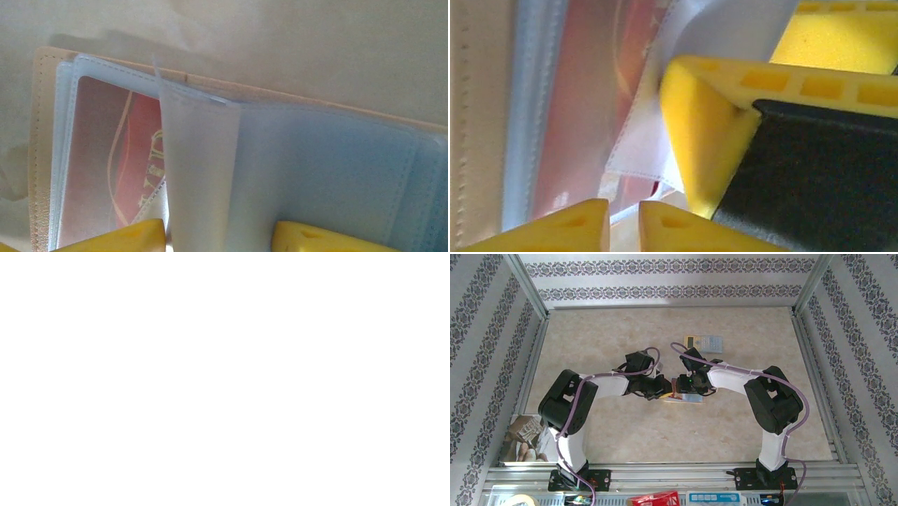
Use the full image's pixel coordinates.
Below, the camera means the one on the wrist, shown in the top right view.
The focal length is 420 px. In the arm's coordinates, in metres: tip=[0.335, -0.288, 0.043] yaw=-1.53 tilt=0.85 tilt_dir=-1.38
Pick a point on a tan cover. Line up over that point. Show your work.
Tan cover: pixel (469, 20)
Where the gripper would land: (567, 185)
Offset right in the image ≈ -0.019 m
Offset up in the image ≈ 0.045 m
Image right, in the arm's axes = (cos(yaw), sin(yaw)) = (cos(-1.53), sin(-1.53)) = (0.041, -0.999)
Image up, in the arm's axes = (-sin(yaw), cos(yaw)) = (0.999, 0.041)
Move = offset right * image right + offset up * image up = -0.019 * (0.041, -0.999) + 0.045 * (0.999, 0.041) = (0.044, 0.021) m
Goal = tip + move = (0.335, -0.288) + (0.044, 0.021) = (0.379, -0.267) m
Length of the move = sqrt(0.044^2 + 0.021^2) = 0.049 m
Lined up before the move (within 0.02 m)? 0.049 >= 0.02, so no
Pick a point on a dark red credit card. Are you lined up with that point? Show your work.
Dark red credit card: pixel (607, 10)
Where the gripper would land: (567, 185)
Offset right in the image ≈ 0.013 m
Offset up in the image ≈ 0.043 m
Image right, in the arm's axes = (cos(yaw), sin(yaw)) = (cos(-1.53), sin(-1.53)) = (0.041, -0.999)
Image up, in the arm's axes = (-sin(yaw), cos(yaw)) = (0.999, 0.041)
Move = offset right * image right + offset up * image up = 0.013 * (0.041, -0.999) + 0.043 * (0.999, 0.041) = (0.043, -0.011) m
Goal = tip + move = (0.335, -0.288) + (0.043, -0.011) = (0.378, -0.299) m
Length of the move = sqrt(0.043^2 + (-0.011)^2) = 0.044 m
Lined up (within 0.02 m)? 0.044 >= 0.02, so no
